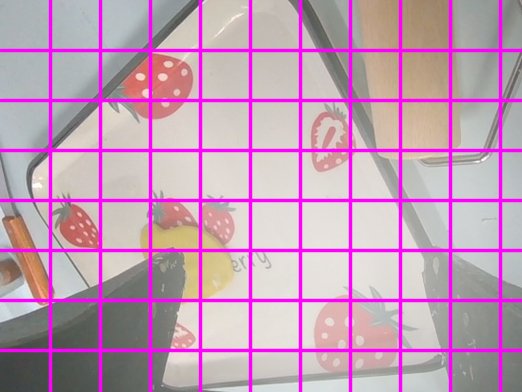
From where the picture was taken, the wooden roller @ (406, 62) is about 0.167 m away.
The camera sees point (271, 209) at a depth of 0.285 m.
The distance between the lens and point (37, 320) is 0.086 m.
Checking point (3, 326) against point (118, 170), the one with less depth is point (3, 326).
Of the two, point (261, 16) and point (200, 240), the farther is point (200, 240).
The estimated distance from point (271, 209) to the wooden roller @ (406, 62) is 0.145 m.
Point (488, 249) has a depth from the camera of 0.212 m.
